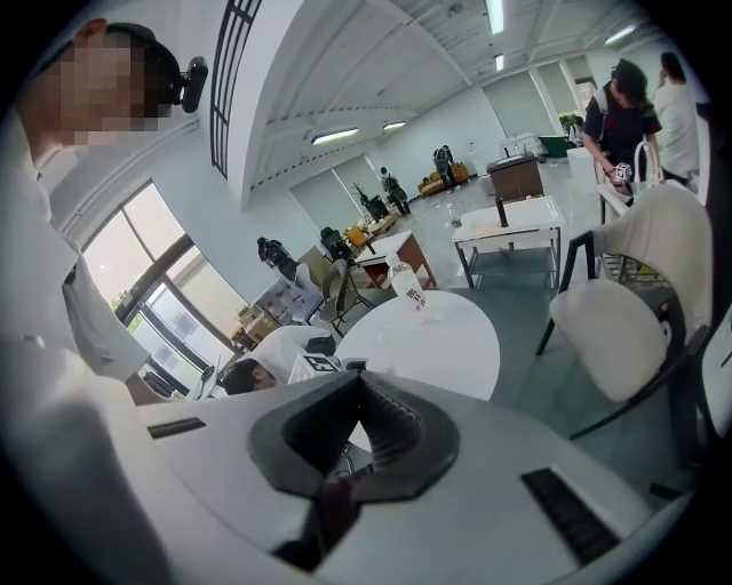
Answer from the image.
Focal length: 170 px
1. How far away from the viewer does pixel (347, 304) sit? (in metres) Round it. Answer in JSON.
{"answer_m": 1.4}
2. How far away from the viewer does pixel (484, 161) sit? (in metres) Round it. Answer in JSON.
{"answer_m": 3.9}
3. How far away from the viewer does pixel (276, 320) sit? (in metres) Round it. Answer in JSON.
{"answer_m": 3.2}
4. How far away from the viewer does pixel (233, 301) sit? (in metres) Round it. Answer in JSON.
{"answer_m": 3.4}
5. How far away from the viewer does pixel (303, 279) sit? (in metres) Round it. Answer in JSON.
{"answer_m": 1.9}
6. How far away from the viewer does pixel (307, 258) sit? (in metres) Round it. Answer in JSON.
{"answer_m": 4.0}
